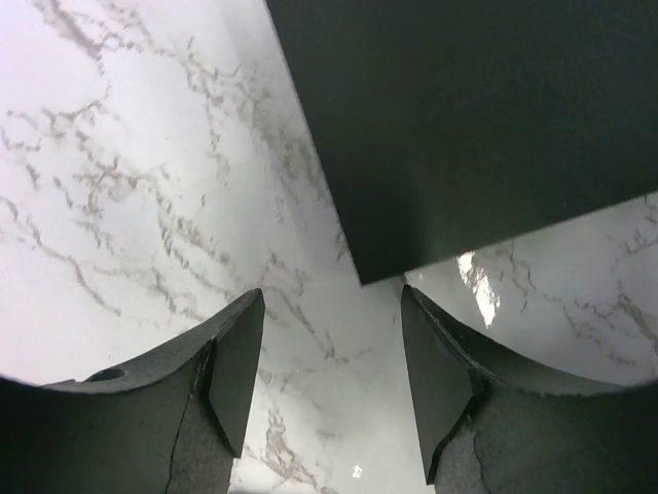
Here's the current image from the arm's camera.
**Question:** Distance from camera: which is greater, the point at (207,25) or the point at (605,165)?
**Answer:** point at (207,25)

**Question:** Range to the point at (531,301), in centimetres? Digits only.
**Answer:** 15.1

**Question:** Please report the distance between the lens and the point at (471,137). [centimetres] Digits only.
**Answer:** 12.1

**Question:** What's the z-distance of the point at (232,305) from the camera, in centimetres? Digits only.
**Answer:** 12.6

**Question:** Between the point at (531,301) and the point at (207,25), how far is it, in centimetres? Digits only.
**Answer:** 15.7

**Question:** how far apart the point at (178,197) and the point at (19,226)
[centimetres] Digits only.
**Answer:** 6.7

**Question:** Check whether the distance from the camera to the point at (19,226) exceeds 40 centimetres.
**Answer:** No

